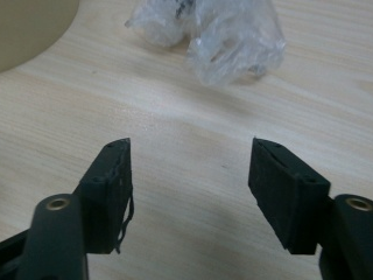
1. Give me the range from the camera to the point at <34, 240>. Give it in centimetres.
About 5.0 cm
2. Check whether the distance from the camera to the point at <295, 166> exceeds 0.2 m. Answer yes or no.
No
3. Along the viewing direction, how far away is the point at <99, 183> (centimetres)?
About 6.5 cm
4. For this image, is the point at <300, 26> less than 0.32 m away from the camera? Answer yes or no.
Yes
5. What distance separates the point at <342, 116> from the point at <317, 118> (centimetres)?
About 1.5 cm
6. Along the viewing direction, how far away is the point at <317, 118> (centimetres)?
About 15.3 cm
